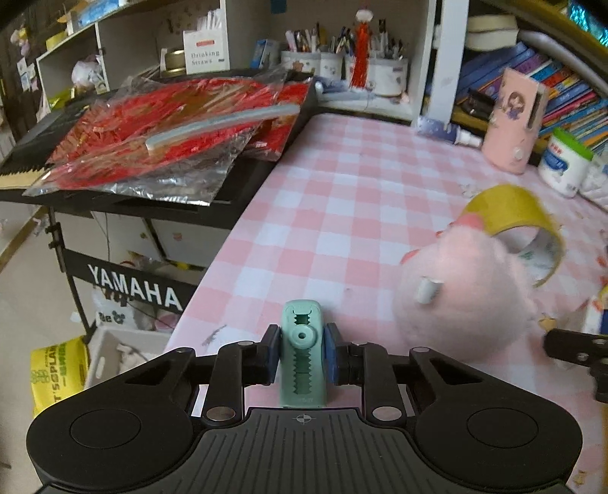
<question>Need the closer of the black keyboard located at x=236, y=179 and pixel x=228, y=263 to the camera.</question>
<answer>pixel x=228, y=263</answer>
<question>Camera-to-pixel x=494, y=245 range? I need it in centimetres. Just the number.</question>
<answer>14.4</answer>
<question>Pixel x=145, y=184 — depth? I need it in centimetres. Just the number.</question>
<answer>21.7</answer>
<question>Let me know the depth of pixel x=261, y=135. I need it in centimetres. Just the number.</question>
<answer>30.1</answer>
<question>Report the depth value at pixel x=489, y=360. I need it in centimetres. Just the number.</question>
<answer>16.7</answer>
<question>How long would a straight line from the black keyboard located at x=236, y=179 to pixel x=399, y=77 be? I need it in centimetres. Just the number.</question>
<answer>49.6</answer>
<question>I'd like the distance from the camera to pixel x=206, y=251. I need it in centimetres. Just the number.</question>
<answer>99.7</answer>
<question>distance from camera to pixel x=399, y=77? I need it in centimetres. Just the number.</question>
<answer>52.1</answer>
